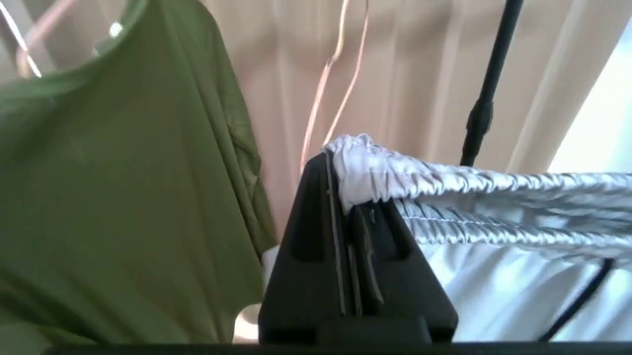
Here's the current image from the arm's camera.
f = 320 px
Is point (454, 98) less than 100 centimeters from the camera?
Yes.

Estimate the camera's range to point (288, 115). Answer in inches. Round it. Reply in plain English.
Point (288, 115) appears at a camera distance of 28 inches.

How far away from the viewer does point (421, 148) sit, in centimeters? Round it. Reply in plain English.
The depth of point (421, 148) is 90 centimeters.

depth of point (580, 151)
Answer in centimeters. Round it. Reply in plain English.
In camera coordinates, point (580, 151) has a depth of 109 centimeters.

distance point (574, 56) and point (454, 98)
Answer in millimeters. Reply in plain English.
A string stretched from point (574, 56) to point (454, 98) would measure 392 millimeters.

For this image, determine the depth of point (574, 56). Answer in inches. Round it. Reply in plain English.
Seen from the camera, point (574, 56) lies at a depth of 36 inches.

